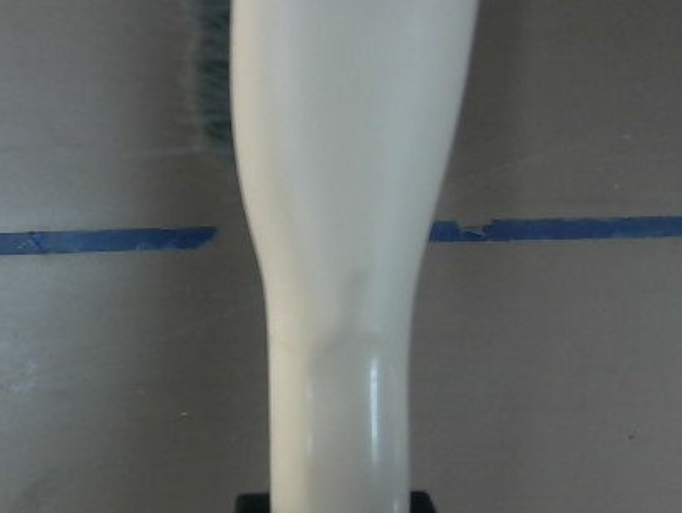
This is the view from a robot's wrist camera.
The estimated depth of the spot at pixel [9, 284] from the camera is 0.34 meters.
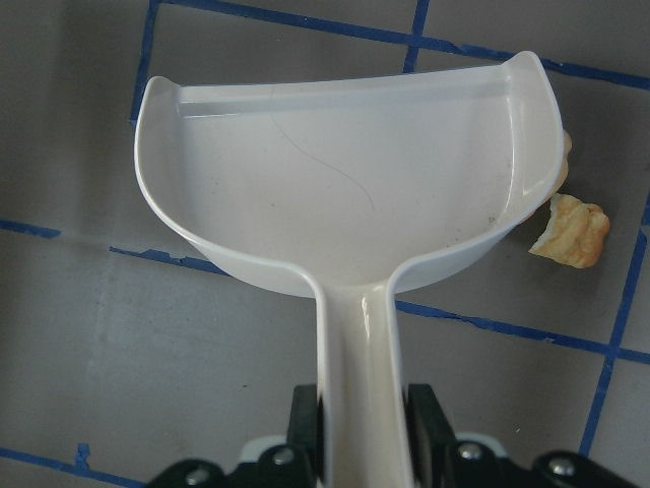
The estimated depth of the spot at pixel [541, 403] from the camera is 0.48 meters.
